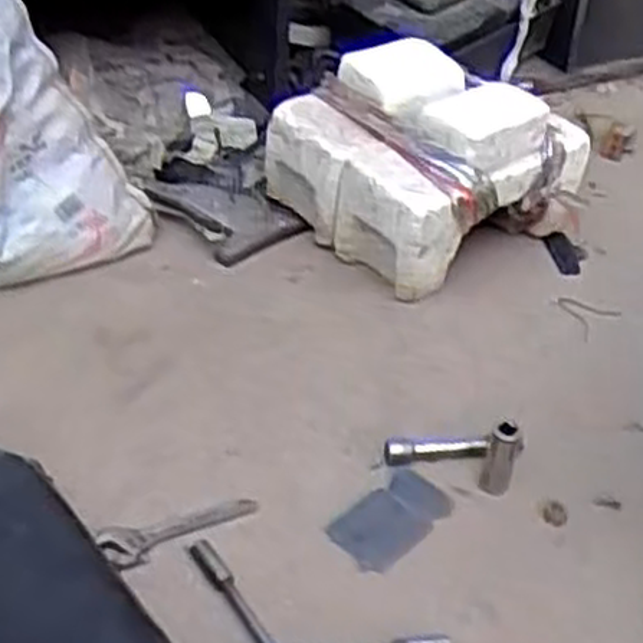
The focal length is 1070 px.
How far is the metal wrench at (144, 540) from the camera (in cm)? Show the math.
Opposite edges: (95, 542), (259, 507)
Physical span across the line of sight ≈ 14.8 cm
Span in the image = √((259 − 95)² + (542 − 507)²) = 168 px
Distance = focal length × physical span ÷ span in the image = 1070 × 14.8 ÷ 168 = 94.3 cm
